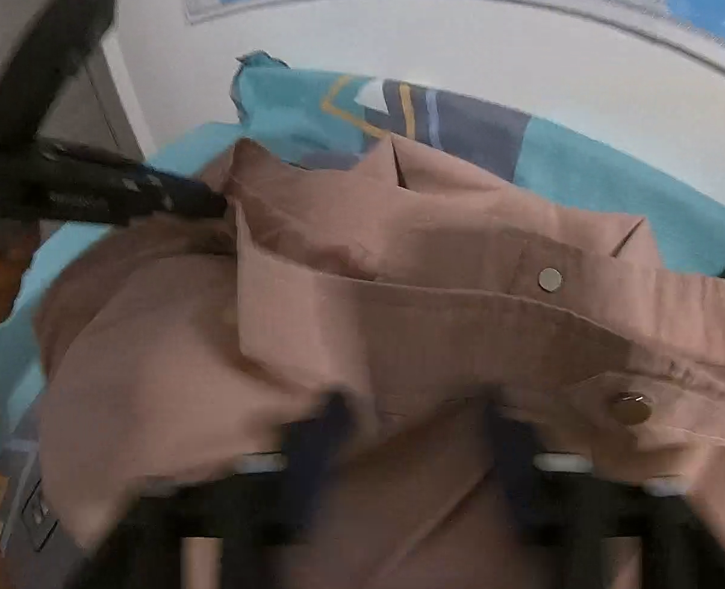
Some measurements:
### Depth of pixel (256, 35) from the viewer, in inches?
16.0

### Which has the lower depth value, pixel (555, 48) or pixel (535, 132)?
pixel (555, 48)

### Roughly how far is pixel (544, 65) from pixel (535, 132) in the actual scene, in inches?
2.3

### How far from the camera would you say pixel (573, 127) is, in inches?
9.9

